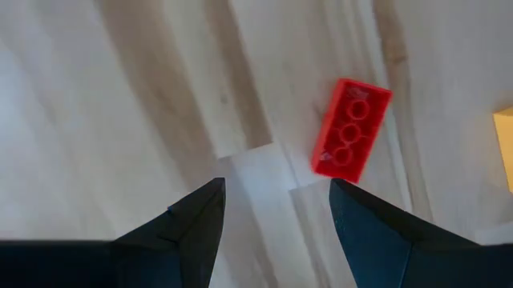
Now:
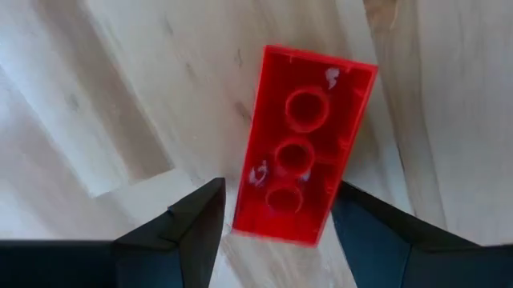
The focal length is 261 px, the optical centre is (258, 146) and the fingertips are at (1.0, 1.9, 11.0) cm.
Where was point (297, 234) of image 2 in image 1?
[348, 176]
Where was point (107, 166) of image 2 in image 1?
[232, 140]
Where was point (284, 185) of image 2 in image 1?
[343, 147]
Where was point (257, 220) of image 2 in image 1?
[327, 167]
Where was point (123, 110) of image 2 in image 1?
[251, 106]
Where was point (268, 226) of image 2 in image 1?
[333, 171]
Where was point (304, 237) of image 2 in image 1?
[351, 177]
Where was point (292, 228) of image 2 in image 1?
[345, 172]
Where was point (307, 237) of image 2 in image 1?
[353, 178]
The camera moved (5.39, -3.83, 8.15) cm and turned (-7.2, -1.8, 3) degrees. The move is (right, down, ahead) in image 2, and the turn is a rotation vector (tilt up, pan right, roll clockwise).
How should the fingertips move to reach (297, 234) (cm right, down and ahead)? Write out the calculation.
In image 1: (348, 176)
Lens distortion: small
With the camera's turn undone = (348, 176) rotated by (7.2, 1.8, -3) degrees = (357, 138)
Shift in y = 138 − 234 = -96 px
Pixels from centre = 138 − 146 = -8 px
Depth = (focal length × move down − pixels from centre × move ahead) / shift = (261 × (-3.83) − (-8) × 8.15) / (-96) = (-999.63 − (-65.2)) / (-96) = -934.43 / (-96) = 9.7 cm
Right of the camera = (x − centre x) × depth / focal length = (297 − 258) × 9.7 / 261 = 1.4 cm
Down from the camera = (y − centre y) × depth / focal length = (234 − 146) × 9.7 / 261 = 3.3 cm
From the fingertips = (right, down, depth) − fingertips = (1.4, 3.3, 9.7) − (1.0, 1.9, 11.0) = (0.4, 1.4, -1.3) cm
If I closed now, would that point be between the fingertips? yes
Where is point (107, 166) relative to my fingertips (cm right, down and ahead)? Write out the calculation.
In image 1: (232, 140)
Lens distortion: small
With the camera's turn undone = (232, 140) rotated by (7.2, 1.8, -3) degrees = (239, 108)
Shift in x = 239 − 107 = 132 px
Pixels from centre = 239 − 258 = -19 px
Depth = (focal length × move right − pixels from centre × move ahead) / shift = (261 × 5.39 − (-19) × 8.15) / 132 = (1406.79 − (-154.85)) / 132 = 1561.64 / 132 = 11.8 cm
Right of the camera = (x − centre x) × depth / focal length = (107 − 258) × 11.8 / 261 = -6.8 cm
Down from the camera = (y − centre y) × depth / focal length = (166 − 146) × 11.8 / 261 = 0.9 cm
From the fingertips = (right, down, depth) − fingertips = (-6.8, 0.9, 11.8) − (1.0, 1.9, 11.0) = (-7.8, -1.0, 0.8) cm
If I closed now, would that point be between the fingertips? no
